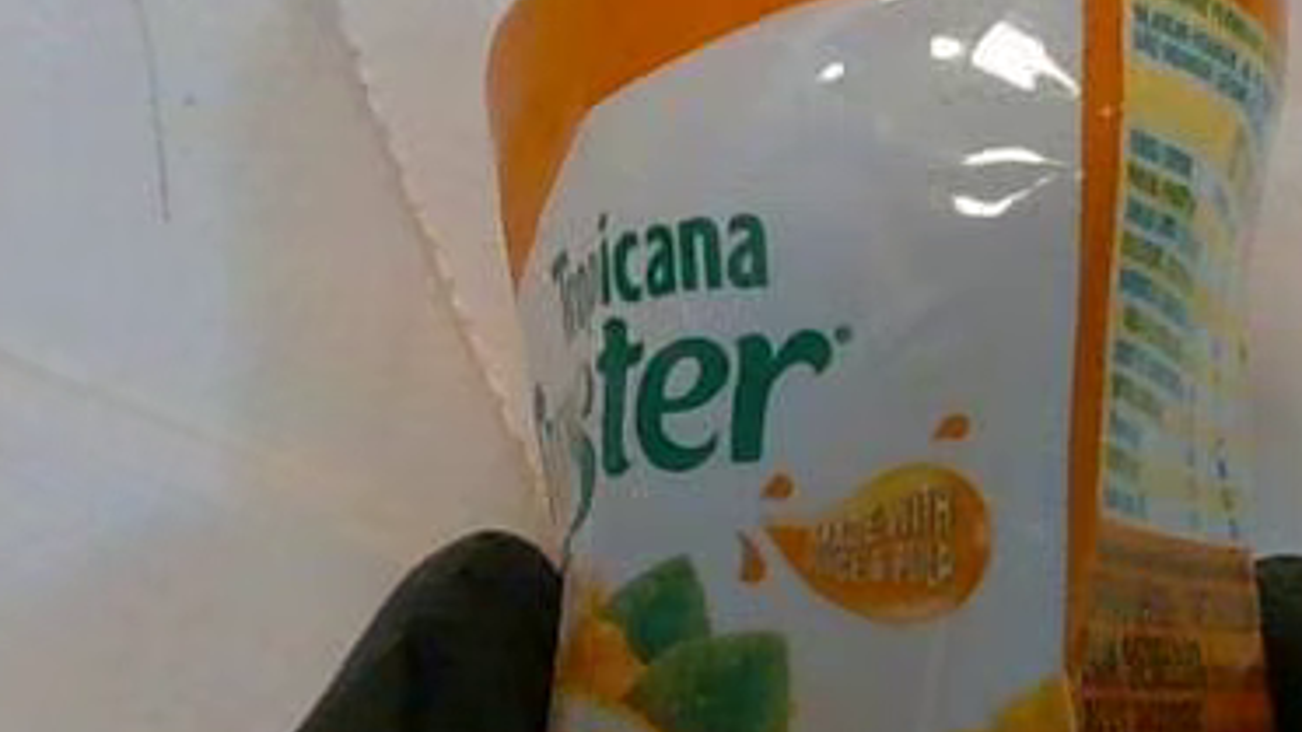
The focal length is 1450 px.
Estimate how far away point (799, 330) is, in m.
0.077
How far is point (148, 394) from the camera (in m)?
0.115
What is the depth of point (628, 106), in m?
0.083
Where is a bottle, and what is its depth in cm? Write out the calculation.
Location: (887, 68)
Opposite edges: (554, 500), (1240, 491)
Span in the image = sqrt((1240 - 554)**2 + (500 - 491)**2) = 686 px
True span ~ 4.0 cm
Depth = focal length * true span / span in the image = 1450 * 4.0 / 686 = 8.5 cm
